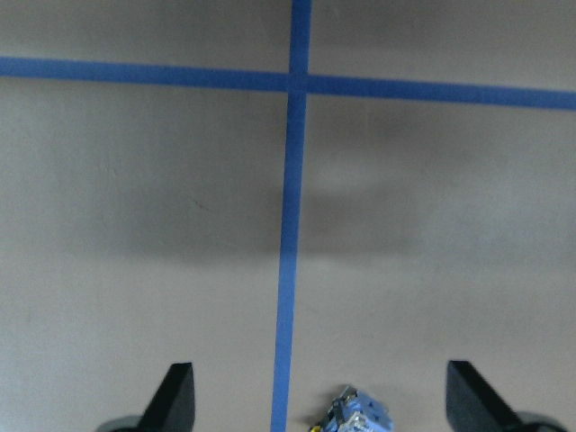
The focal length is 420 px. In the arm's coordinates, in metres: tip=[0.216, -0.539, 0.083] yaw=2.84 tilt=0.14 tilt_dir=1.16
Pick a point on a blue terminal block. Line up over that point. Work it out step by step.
Blue terminal block: at (353, 413)
Where the gripper would land: (313, 281)
Offset right in the image ≈ 0.023 m
Offset up in the image ≈ -0.075 m
Image right, in the arm's axes = (cos(yaw), sin(yaw)) = (cos(2.84), sin(2.84)) = (-0.955, 0.297)
Image up, in the arm's axes = (-sin(yaw), cos(yaw)) = (-0.297, -0.955)
Move = offset right × image right + offset up × image up = 0.023 × (-0.955, 0.297) + (-0.075) × (-0.297, -0.955) = (0.000, 0.078) m
New position = tip + move = (0.216, -0.539) + (0.000, 0.078) = (0.216, -0.461) m
Distance to move = √(0.000² + 0.078²) = 0.078 m
Lined up to begin with (within 0.02 m)? 0.078 ≥ 0.02, so no
